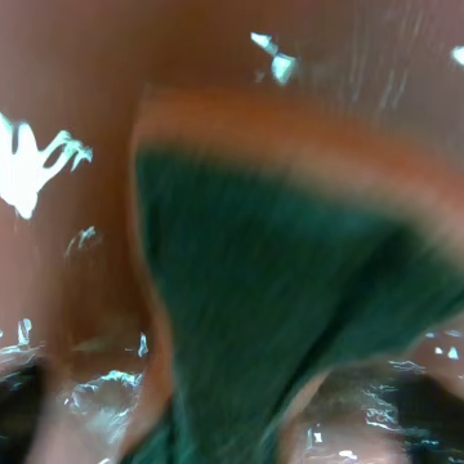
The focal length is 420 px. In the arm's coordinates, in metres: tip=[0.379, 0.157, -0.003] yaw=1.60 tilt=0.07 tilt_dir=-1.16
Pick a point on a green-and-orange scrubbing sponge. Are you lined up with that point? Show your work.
Green-and-orange scrubbing sponge: pixel (298, 297)
Where the gripper would land: (218, 381)
Error right in the image: about 0.015 m
Error up in the image: about 0.027 m
Image right, in the arm's axes = (cos(yaw), sin(yaw)) = (cos(1.60), sin(1.60)) = (-0.029, 1.000)
Image up, in the arm's axes = (-sin(yaw), cos(yaw)) = (-1.000, -0.029)
Move = error right * image right + error up * image up = 0.015 * (-0.029, 1.000) + 0.027 * (-1.000, -0.029) = (-0.027, 0.014) m
New position = tip + move = (0.379, 0.157) + (-0.027, 0.014) = (0.352, 0.171) m
Length of the move = sqrt((-0.027)^2 + 0.014^2) = 0.030 m
Lined up (within 0.02 m)? 0.030 >= 0.02, so no
